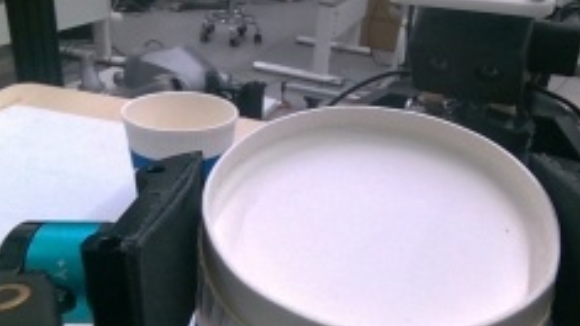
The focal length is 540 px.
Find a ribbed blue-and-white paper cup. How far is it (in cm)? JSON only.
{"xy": [383, 230], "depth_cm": 9.1}
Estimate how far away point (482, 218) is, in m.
0.094
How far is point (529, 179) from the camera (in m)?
0.097
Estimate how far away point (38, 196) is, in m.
0.428
